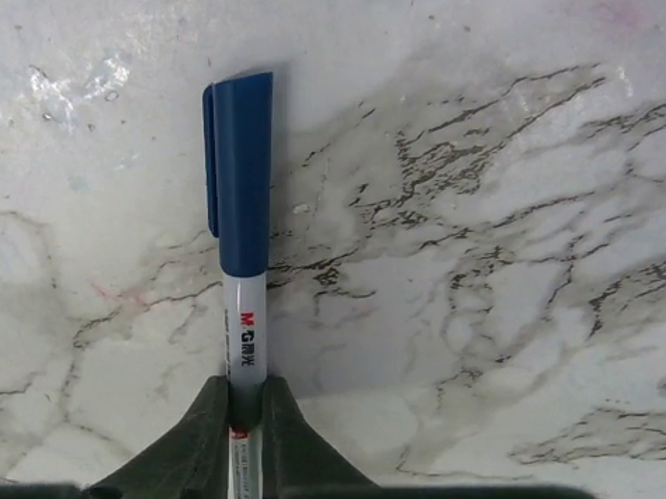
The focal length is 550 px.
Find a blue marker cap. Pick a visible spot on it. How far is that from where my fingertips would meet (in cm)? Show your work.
Where the fingertips would meet: pixel (250, 391), depth ≈ 14.9 cm
Blue marker cap: pixel (236, 107), depth ≈ 10.5 cm
Forward = object depth − fingertip depth = 10.5 − 14.9 = -4.4 cm
Right of the fingertips ≈ -0.1 cm
Down from the fingertips ≈ -6.0 cm
Straight-line distance = √(forward² + right² + down²) = √((-4.4)² + (-0.1)² + (-6.0)²) = 7.4 cm
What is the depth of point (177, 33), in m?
0.108
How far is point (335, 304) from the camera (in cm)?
13.6
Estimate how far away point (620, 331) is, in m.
0.131
